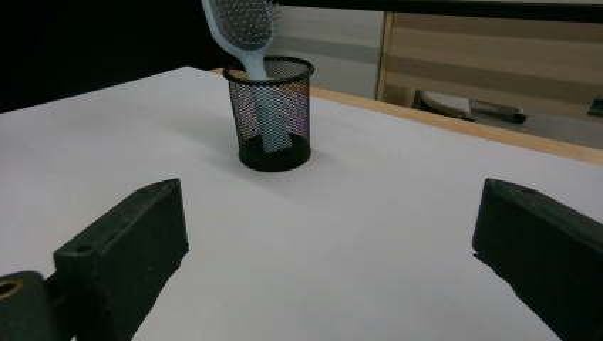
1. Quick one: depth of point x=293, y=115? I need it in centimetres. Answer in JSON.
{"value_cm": 30.3}
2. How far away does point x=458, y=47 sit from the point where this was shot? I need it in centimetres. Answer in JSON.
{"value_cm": 126.2}
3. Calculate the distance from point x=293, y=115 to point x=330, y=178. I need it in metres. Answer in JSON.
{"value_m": 0.073}
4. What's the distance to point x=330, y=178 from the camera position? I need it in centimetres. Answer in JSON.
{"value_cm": 31.6}
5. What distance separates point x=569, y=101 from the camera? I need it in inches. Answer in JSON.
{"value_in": 44.7}
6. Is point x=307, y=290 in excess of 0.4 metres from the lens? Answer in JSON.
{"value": false}
